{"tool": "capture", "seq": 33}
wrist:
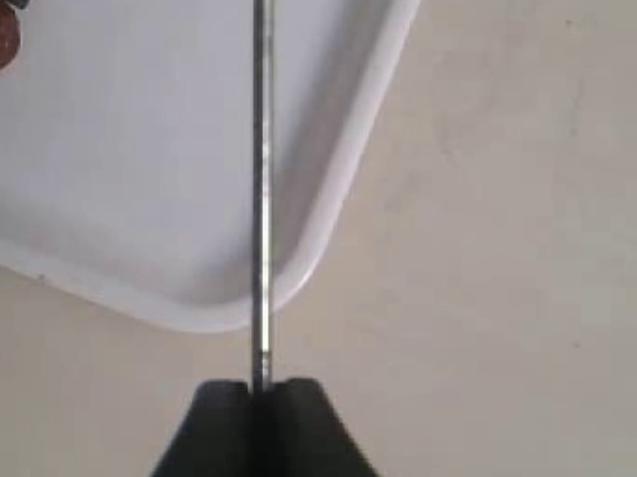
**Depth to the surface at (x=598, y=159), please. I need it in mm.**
230

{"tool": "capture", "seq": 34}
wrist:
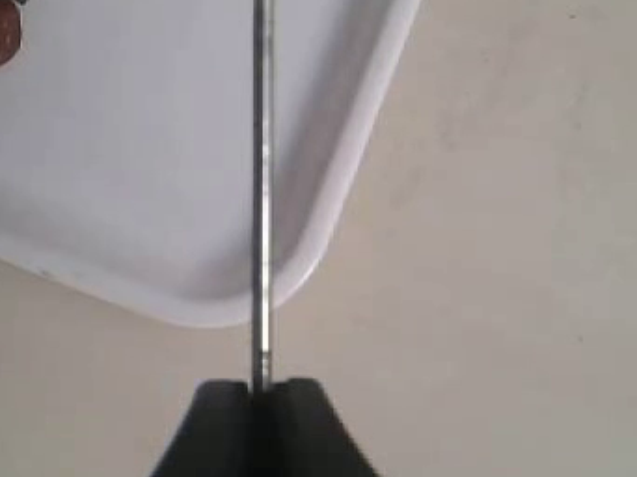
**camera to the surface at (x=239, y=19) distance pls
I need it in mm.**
240

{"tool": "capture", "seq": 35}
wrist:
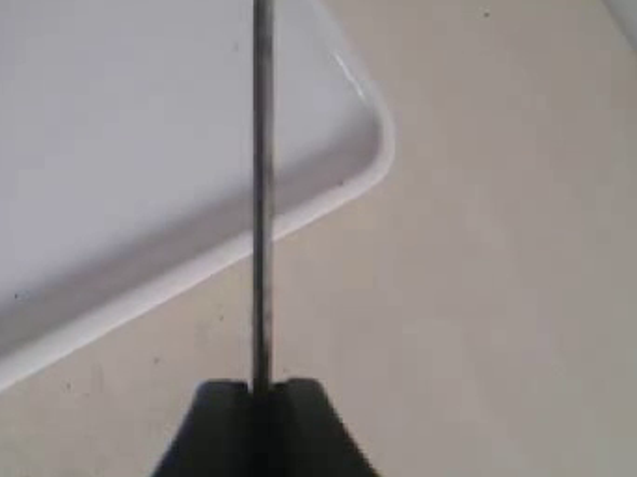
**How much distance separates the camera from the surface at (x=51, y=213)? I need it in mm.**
237

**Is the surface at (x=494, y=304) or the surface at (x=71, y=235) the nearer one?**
surface at (x=71, y=235)

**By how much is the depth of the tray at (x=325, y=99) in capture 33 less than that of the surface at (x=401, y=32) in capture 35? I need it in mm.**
122

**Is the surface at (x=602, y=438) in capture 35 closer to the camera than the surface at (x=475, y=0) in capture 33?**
no

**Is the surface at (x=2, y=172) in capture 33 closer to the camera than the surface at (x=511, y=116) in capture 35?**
yes

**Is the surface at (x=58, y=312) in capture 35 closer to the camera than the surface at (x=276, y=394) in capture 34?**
no

